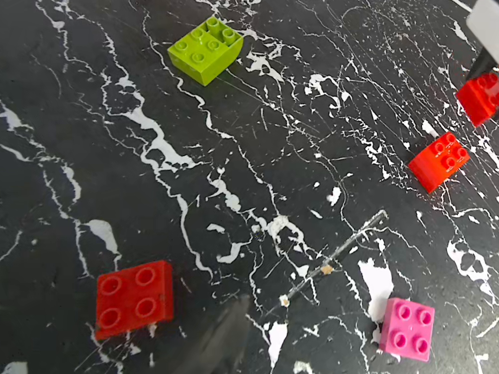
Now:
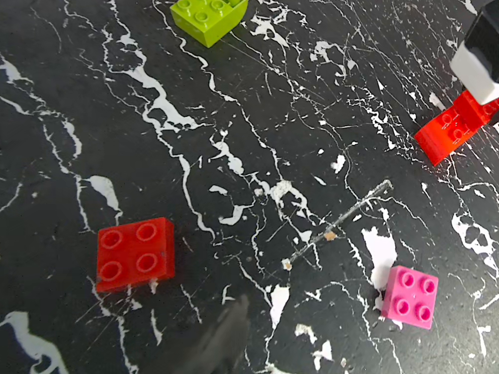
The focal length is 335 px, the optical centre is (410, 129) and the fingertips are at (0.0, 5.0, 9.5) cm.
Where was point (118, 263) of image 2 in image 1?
[117, 309]
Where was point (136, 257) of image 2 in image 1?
[135, 302]
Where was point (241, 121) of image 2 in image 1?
[238, 158]
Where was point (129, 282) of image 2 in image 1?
[128, 328]
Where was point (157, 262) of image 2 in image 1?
[156, 307]
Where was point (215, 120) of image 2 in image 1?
[212, 158]
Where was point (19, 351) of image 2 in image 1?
out of view
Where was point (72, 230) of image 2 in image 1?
[71, 276]
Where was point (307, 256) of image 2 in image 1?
[305, 291]
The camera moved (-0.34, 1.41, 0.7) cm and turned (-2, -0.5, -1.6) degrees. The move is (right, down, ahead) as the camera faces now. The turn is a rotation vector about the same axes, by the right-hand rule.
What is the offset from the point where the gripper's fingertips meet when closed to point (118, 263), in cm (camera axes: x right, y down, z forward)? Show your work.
In image 1: (117, 309)
Lens distortion: small, but non-square pixels can throw off triangulation
Estimated depth: about 18.3 cm
Right of the camera: about -16.0 cm
Down from the camera: about 6.9 cm
Offset = (right, down, depth) - fingertips = (-16.0, 6.9, 18.3) - (0.0, 5.0, 9.5) = (-16.0, 1.9, 8.8) cm
Between the fingers? no
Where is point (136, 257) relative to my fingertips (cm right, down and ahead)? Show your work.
In image 1: (135, 302)
Lens distortion: small, but non-square pixels can throw off triangulation
Estimated depth: about 19.0 cm
Right of the camera: about -15.6 cm
Down from the camera: about 6.8 cm
Offset = (right, down, depth) - fingertips = (-15.6, 6.8, 19.0) - (0.0, 5.0, 9.5) = (-15.6, 1.8, 9.5) cm
Between the fingers? no
